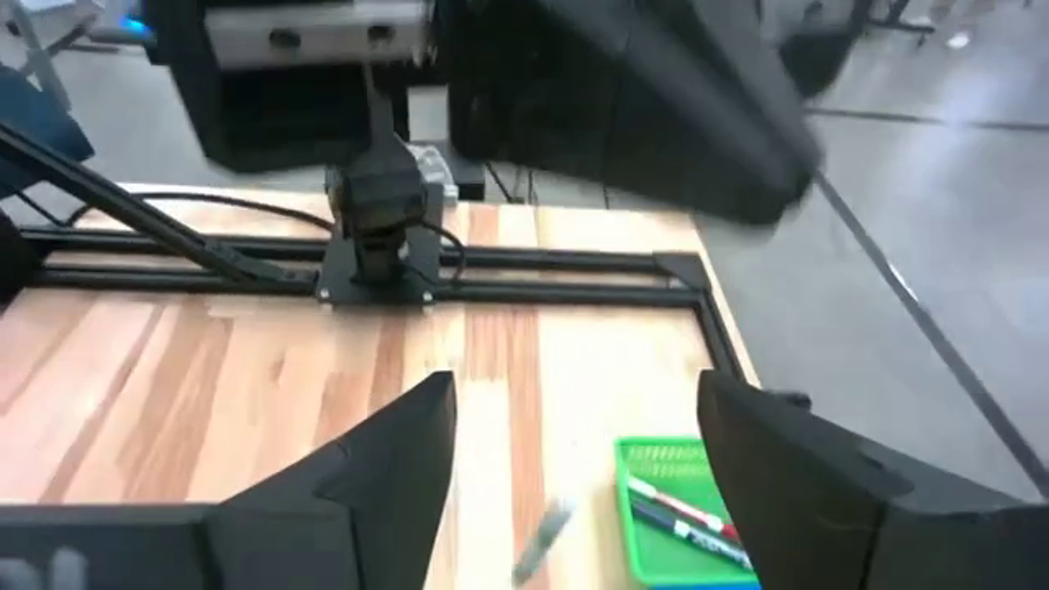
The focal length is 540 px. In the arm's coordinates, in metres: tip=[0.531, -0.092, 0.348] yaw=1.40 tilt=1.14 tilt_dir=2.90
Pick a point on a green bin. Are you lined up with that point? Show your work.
Green bin: pixel (685, 503)
Spot straight below the gripper: below the image
Gap right in the image ~ 0.183 m
Gap up in the image ~ 0.134 m
Image right, in the arm's axes = (cos(yaw), sin(yaw)) = (cos(1.40), sin(1.40)) = (0.170, 0.985)
Image up, in the arm's axes = (-sin(yaw), cos(yaw)) = (-0.985, 0.170)
Move = gap right * image right + gap up * image up = 0.183 * (0.170, 0.985) + 0.134 * (-0.985, 0.170) = (-0.101, 0.203) m
Target = tip + move = (0.531, -0.092) + (-0.101, 0.203) = (0.430, 0.111) m
Distance to move = sqrt((-0.101)**2 + 0.203**2) = 0.227 m
Lined up (within 0.02 m)? 0.227 >= 0.02, so no
